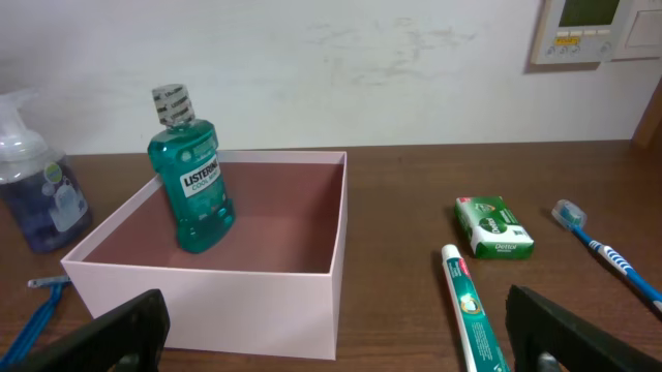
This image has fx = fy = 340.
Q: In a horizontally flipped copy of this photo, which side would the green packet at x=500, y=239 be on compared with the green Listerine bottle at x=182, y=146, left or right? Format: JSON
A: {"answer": "left"}
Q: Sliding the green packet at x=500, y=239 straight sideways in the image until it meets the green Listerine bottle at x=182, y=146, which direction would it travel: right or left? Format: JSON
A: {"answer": "left"}
